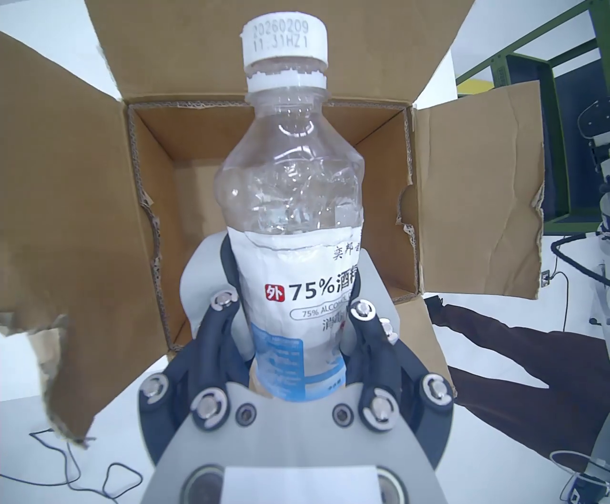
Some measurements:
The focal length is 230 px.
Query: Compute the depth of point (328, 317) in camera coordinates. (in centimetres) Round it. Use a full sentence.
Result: The camera sees point (328, 317) at a depth of 10 centimetres.
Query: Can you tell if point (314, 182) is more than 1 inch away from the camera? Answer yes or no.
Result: Yes.
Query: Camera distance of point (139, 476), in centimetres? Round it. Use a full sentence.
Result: Point (139, 476) has a depth from the camera of 90 centimetres.
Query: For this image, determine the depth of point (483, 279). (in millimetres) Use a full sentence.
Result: Along the camera's viewing axis, point (483, 279) is 254 millimetres out.
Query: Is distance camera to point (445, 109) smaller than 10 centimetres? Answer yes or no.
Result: No.
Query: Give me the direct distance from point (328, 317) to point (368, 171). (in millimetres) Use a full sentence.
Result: The actual distance between point (328, 317) and point (368, 171) is close to 315 millimetres.
